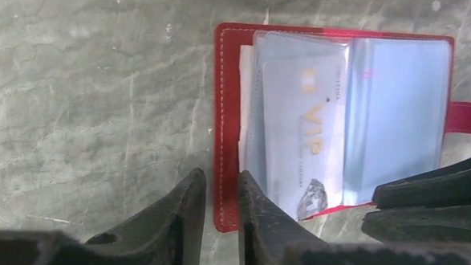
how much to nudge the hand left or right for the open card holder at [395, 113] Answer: right by 0.099 m
